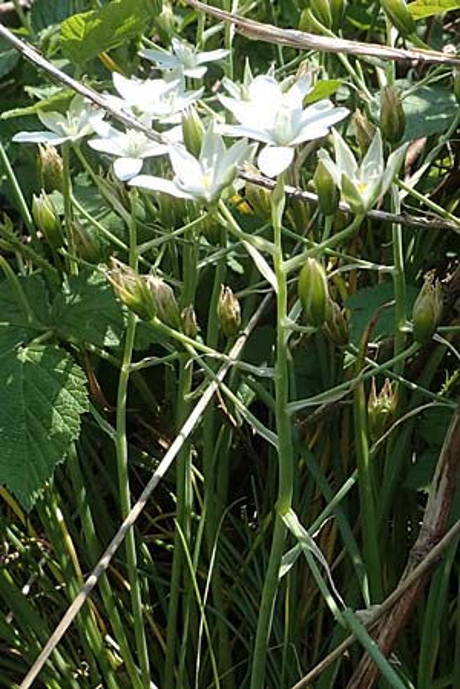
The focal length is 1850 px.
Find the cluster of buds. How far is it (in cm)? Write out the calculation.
Pixel: (144, 294)
Endpoints: (109, 270), (180, 320)
Size in the image = √((180 - 109)² + (320 - 270)²) = 87 px
True size ≈ 2.6 cm
Distance = focal length · true size / size in the image = 1850 · 2.6 / 87 = 55.3 cm
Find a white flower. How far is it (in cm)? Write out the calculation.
Pixel: (279, 120)
Endpoints: (221, 127), (347, 114)
Size in the image = √((347 - 221)² + (127 - 114)²) = 127 px
True size ≈ 3.7 cm
Distance = focal length · true size / size in the image = 1850 · 3.7 / 127 = 53.9 cm
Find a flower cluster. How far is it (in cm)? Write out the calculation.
Pixel: (207, 149)
Endpoints: (39, 112), (400, 152)
Size in the image = √((400 - 39)² + (152 - 112)²) = 363 px
True size ≈ 10.7 cm
Distance = focal length · true size / size in the image = 1850 · 10.7 / 363 = 54.5 cm
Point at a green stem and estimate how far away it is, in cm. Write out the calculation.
Pixel: (124, 461)
Endpoints: (134, 190), (147, 686)
Size in the image = √((147 - 134)² + (686 - 190)²) = 496 px
True size ≈ 16.1 cm
Distance = focal length · true size / size in the image = 1850 · 16.1 / 496 = 60.1 cm
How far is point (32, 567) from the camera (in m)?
0.661
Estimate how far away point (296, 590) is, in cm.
62.5
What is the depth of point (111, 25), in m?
0.626
